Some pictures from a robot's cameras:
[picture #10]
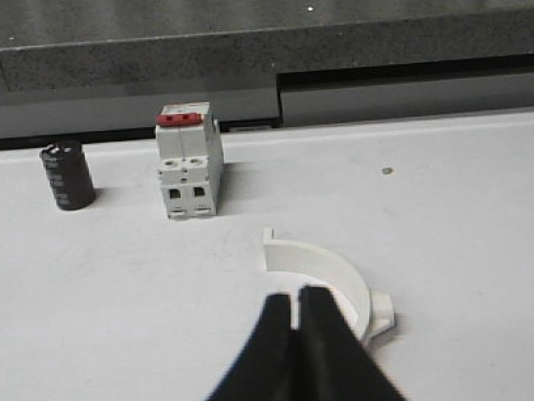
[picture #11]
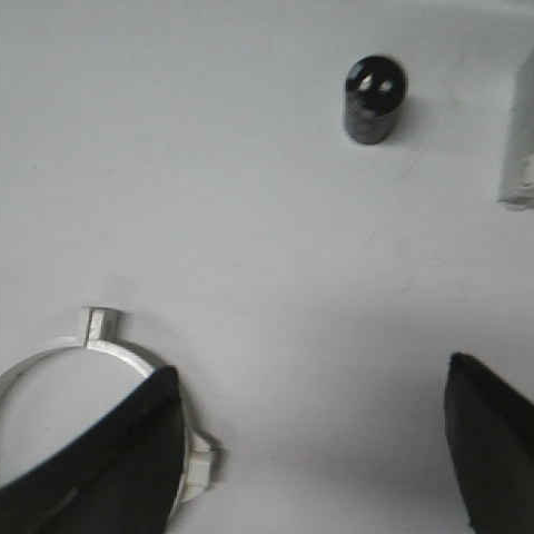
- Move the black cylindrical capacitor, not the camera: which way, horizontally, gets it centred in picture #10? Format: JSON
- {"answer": "right"}
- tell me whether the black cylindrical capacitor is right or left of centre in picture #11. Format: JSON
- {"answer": "right"}
